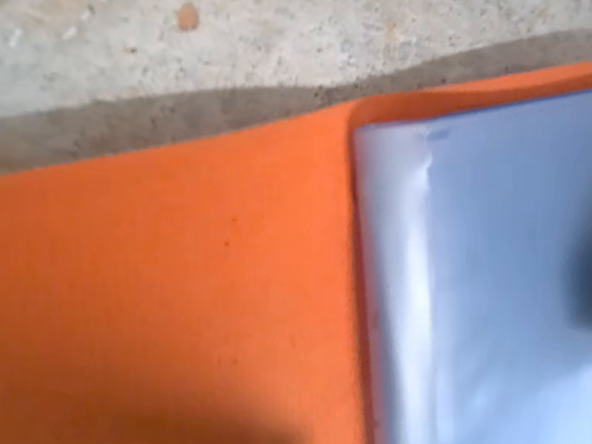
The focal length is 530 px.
> distance the card holder at pixel (88,301) and the spot at pixel (234,415)
Report lengths in metres.
Approximately 0.032 meters
> Judge whether the card holder at pixel (88,301) lies more than 0.03 meters away from the camera. Yes or no?
Yes
> Check: the spot at pixel (408,292) nearer than 0.043 meters to camera? Yes or no?
No
> For this image, determine the depth of the spot at pixel (24,86). Report lengths in metres.
Approximately 0.070 meters
> From the camera, how far is the spot at pixel (282,140), in metres?
Approximately 0.088 meters
> What is the depth value of the spot at pixel (125,241), in metres?
Approximately 0.078 meters
> What is the depth value of the spot at pixel (36,346), in metres?
Approximately 0.074 meters
> Could you work out the distance between the spot at pixel (36,346) and the spot at pixel (125,241), in metres?
Approximately 0.018 meters
